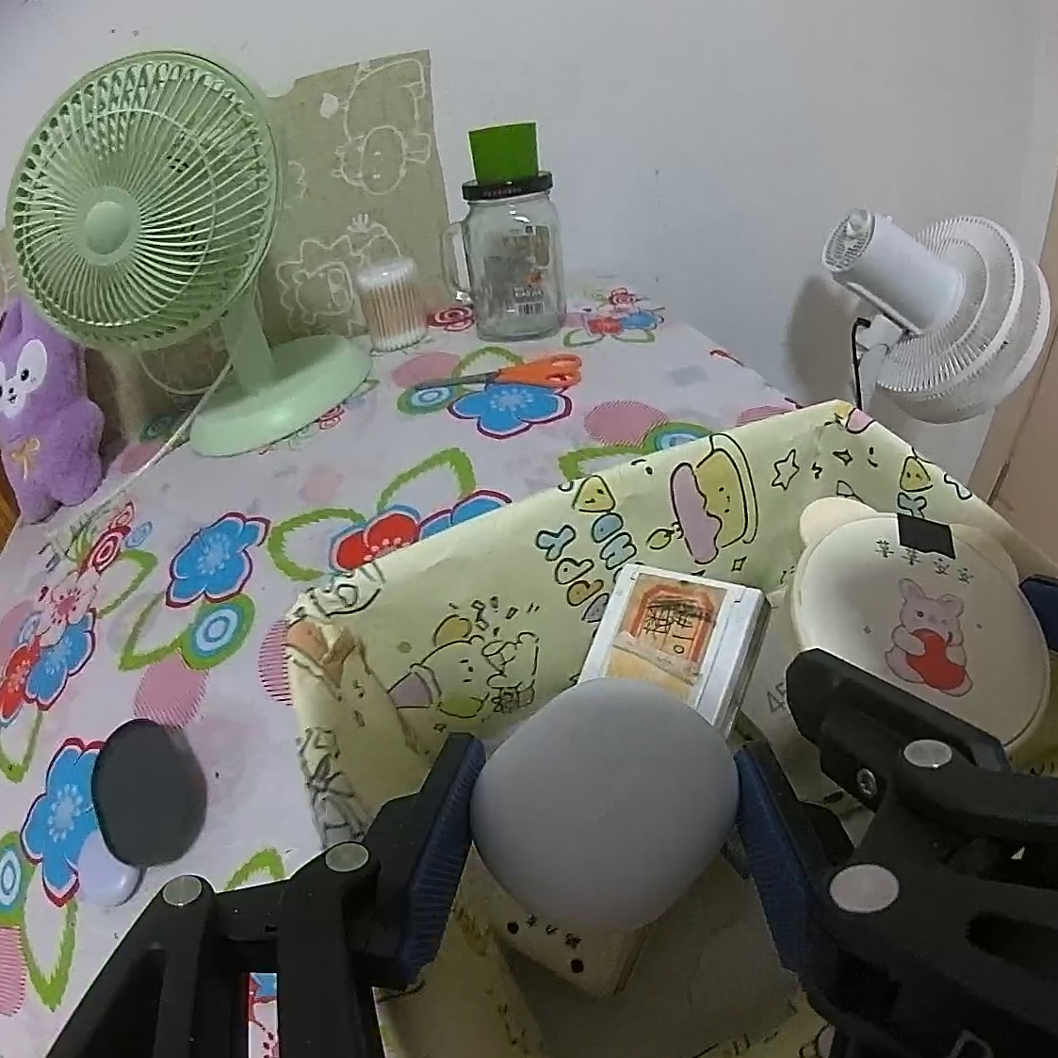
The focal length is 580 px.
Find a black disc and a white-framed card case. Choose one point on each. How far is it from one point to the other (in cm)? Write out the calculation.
Black disc: pixel (151, 804), depth: about 17.4 cm
White-framed card case: pixel (674, 643), depth: about 15.6 cm
Gap in the image plane: about 21.9 cm
Depth gap = 17.4 - 15.6 = 1.8 cm
Straight-line distance = sqrt(gap in the image plane^2 + depth gap^2) = sqrt(21.9^2 + 1.8^2) = 22.0 cm
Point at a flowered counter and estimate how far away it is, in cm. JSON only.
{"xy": [219, 544], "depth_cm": 30.1}
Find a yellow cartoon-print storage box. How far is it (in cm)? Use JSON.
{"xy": [502, 590], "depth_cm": 15.8}
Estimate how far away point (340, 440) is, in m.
0.366
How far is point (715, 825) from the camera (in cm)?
10.0
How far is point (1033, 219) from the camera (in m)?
0.680
